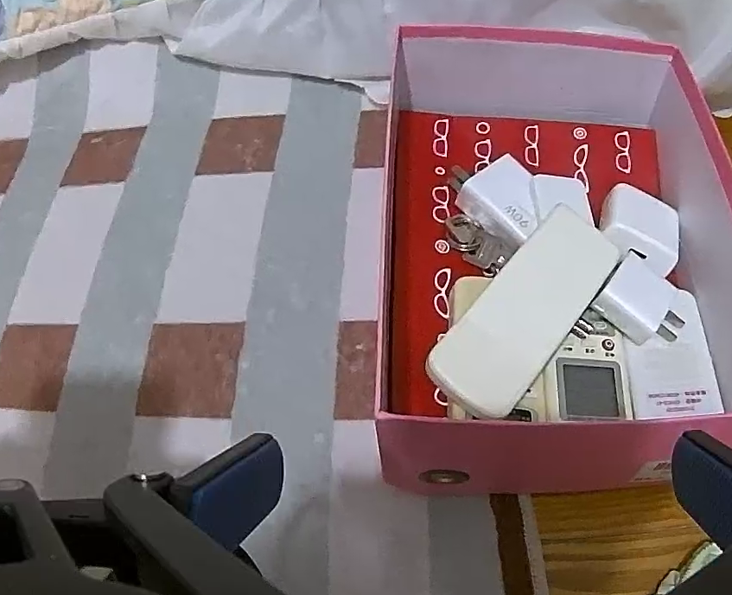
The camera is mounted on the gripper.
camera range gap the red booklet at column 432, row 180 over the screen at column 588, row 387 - 3.2 inches.
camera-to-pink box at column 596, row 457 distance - 11.4 inches.
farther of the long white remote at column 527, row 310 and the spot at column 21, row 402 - The spot at column 21, row 402.
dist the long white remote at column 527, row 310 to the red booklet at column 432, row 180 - 5.0 inches.
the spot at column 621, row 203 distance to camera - 15.5 inches.
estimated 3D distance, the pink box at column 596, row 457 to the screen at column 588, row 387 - 2.7 inches.
